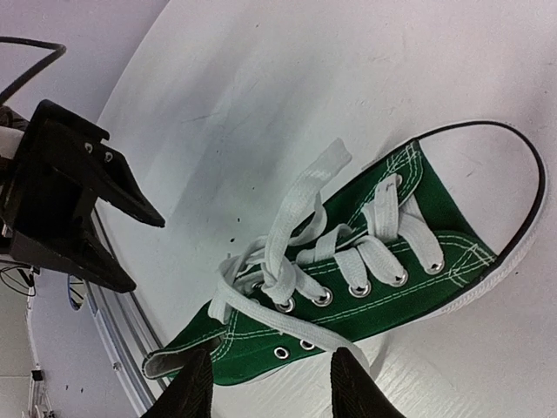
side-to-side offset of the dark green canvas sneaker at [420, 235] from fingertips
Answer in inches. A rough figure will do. From here, 2 inches to the right.
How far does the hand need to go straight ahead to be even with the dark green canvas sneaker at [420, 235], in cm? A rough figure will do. 3 centimetres in the pointing direction.
